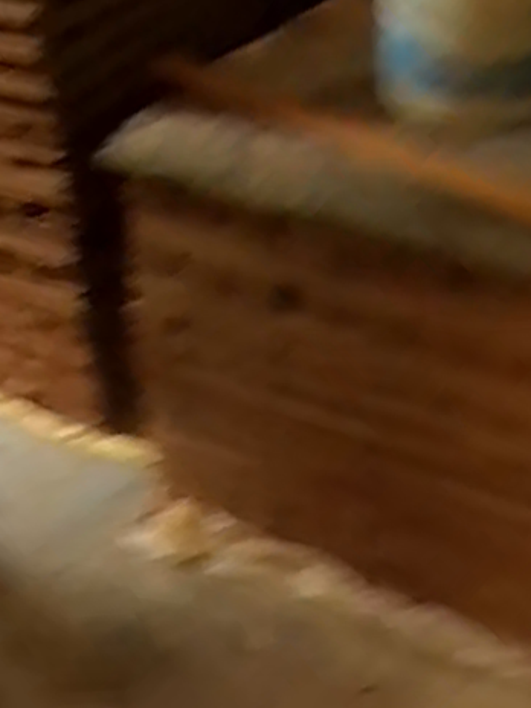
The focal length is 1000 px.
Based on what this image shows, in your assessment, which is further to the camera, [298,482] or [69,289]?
[69,289]

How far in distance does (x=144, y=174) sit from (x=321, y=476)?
51.3 centimetres

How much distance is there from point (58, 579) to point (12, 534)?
139mm

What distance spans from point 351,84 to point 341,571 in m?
0.719

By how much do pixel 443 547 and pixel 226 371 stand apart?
16.11 inches

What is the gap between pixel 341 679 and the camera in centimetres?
144.5

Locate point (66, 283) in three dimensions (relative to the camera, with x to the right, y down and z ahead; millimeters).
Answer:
(-353, -125, 1774)

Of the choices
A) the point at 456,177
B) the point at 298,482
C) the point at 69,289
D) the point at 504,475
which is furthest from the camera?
the point at 69,289

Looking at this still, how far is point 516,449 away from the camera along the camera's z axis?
1.335m

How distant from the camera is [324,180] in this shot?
1.246 meters

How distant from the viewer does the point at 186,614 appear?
1552mm

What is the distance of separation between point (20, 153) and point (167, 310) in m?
0.332

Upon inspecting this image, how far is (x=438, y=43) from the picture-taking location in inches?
51.07

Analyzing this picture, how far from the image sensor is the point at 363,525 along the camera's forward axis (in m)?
1.502

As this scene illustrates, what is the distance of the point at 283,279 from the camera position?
1.302 m

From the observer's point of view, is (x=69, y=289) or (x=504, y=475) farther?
(x=69, y=289)

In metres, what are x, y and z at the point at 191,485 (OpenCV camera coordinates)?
(-0.121, 0.215, 1.619)

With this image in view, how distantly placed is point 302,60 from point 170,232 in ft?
1.186

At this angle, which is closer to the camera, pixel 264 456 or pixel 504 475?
pixel 504 475

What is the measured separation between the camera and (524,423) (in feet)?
4.244

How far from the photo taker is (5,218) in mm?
1644

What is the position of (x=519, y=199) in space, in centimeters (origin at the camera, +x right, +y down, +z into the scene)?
(29.7, -18.1, 118.7)

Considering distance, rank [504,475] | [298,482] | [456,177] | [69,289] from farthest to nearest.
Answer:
[69,289] → [298,482] → [504,475] → [456,177]
